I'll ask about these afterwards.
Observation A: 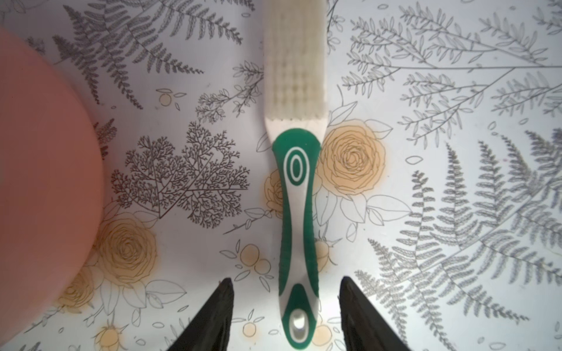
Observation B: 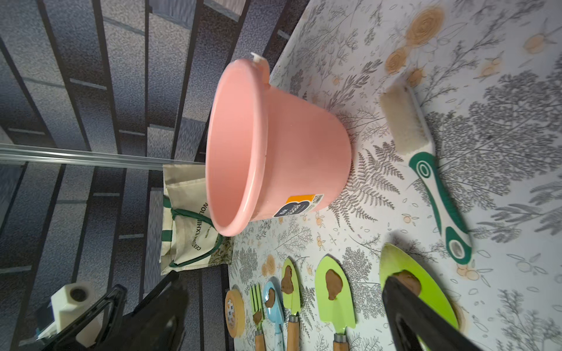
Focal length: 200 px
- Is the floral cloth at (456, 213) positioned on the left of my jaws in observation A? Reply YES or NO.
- NO
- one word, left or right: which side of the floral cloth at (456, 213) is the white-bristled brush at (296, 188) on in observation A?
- left
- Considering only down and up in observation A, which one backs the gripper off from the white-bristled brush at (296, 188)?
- down
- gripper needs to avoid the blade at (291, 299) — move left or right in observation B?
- left
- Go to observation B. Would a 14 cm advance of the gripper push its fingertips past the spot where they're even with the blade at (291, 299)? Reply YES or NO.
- NO
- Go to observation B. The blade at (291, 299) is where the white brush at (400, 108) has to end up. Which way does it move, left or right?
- left
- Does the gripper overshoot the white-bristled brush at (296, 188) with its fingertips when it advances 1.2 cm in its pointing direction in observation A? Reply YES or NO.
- NO
